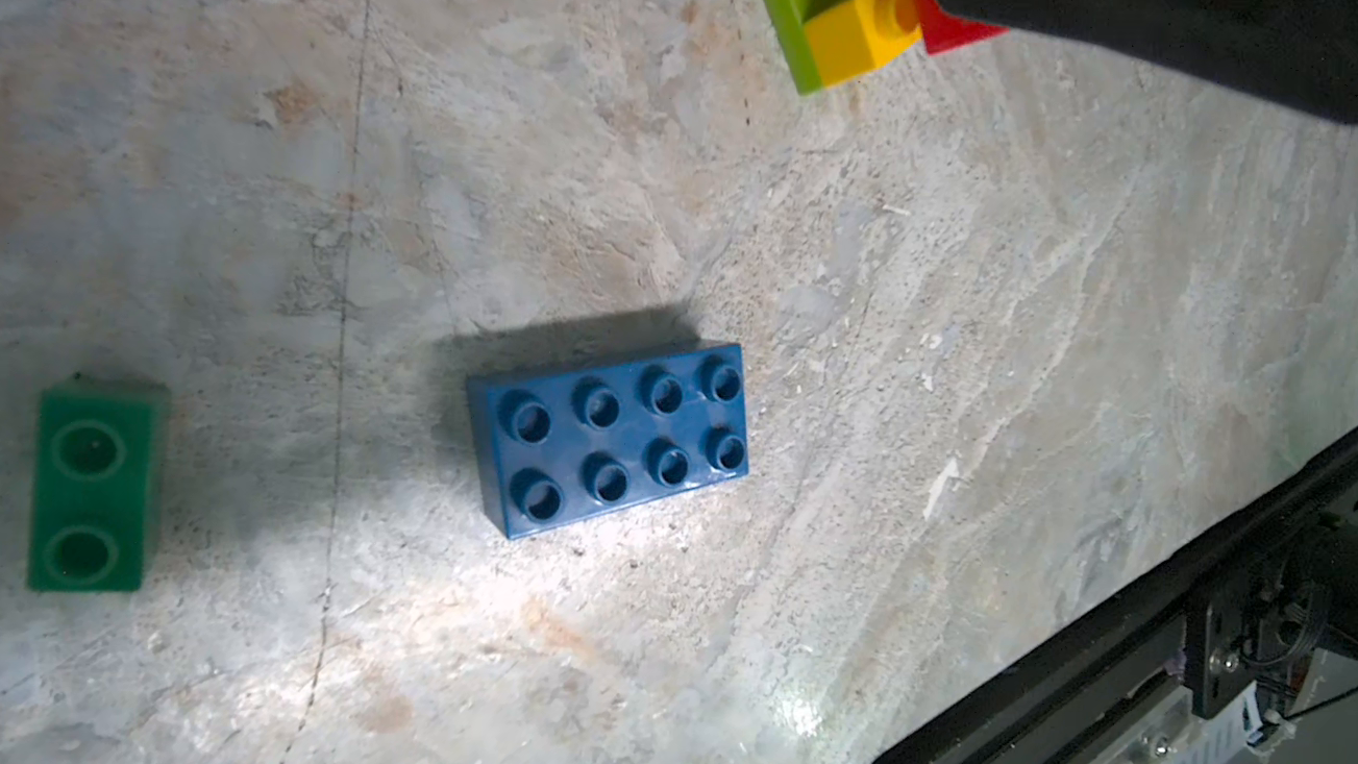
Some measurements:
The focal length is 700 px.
Toward which side of the frame must the yellow brick at (863, 32) be moved to get to the blue brick at (592, 441)? Say left or right. Answer: left
On screen, must the blue brick at (592, 441) move down or up to reach the yellow brick at (863, 32)? Answer: up
